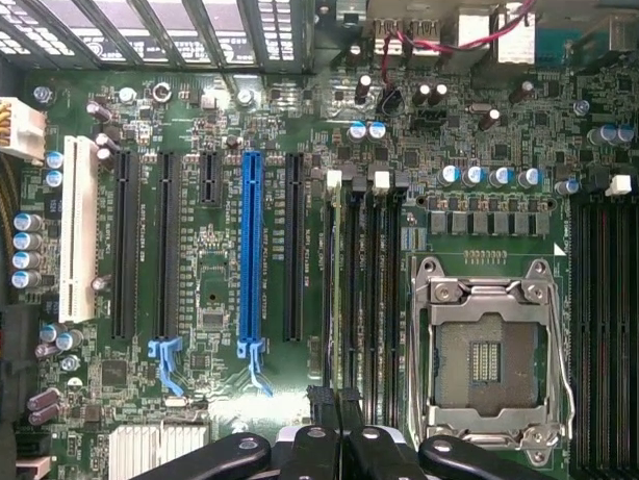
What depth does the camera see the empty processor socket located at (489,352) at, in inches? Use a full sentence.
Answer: The z-distance from the camera to the empty processor socket located at (489,352) is 8.1 inches.
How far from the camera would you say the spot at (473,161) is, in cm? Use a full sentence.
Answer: The spot at (473,161) lies at roughly 21.1 centimetres from the camera.
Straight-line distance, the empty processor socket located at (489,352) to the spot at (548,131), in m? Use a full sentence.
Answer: The estimated distance from the spot at (548,131) to the empty processor socket located at (489,352) is 0.118 metres.
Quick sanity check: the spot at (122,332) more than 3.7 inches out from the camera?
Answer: Yep
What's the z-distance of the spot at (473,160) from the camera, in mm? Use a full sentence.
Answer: From the viewpoint of this photo, the spot at (473,160) is 212 millimetres away.
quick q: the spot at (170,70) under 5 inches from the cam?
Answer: Nope
